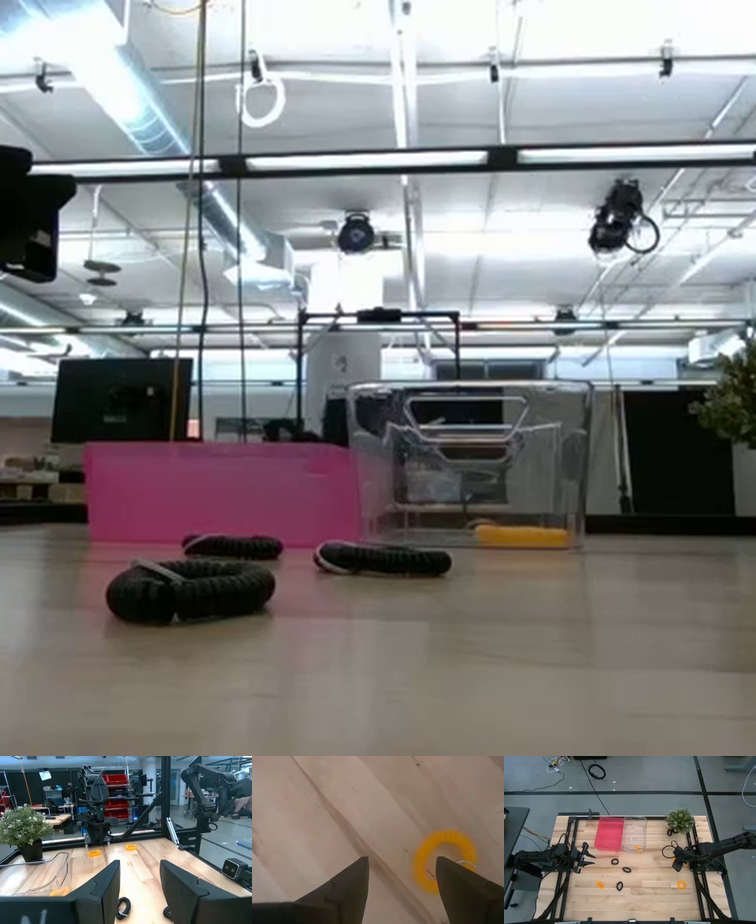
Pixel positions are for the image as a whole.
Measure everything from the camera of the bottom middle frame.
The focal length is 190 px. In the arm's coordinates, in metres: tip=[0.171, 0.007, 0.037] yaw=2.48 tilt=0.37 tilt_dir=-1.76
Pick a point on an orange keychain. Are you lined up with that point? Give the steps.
Orange keychain: at (421, 860)
Where the gripper would land: (410, 851)
Error right in the picture ~ 0.010 m
Error up in the picture ~ -0.008 m
Picture right, in the arm's axes = (cos(yaw), sin(yaw)) = (cos(2.48), sin(2.48)) = (-0.789, 0.614)
Picture up, in the arm's axes = (-sin(yaw), cos(yaw)) = (-0.614, -0.789)
Move = error right * picture right + error up * picture up = 0.010 * (-0.789, 0.614) + (-0.008) * (-0.614, -0.789) = (-0.003, 0.012) m
New position = tip + move = (0.171, 0.007) + (-0.003, 0.012) = (0.168, 0.019) m
Distance to move = sqrt((-0.003)**2 + 0.012**2) = 0.012 m
Lined up (within 0.02 m)? 0.012 < 0.02, so yes
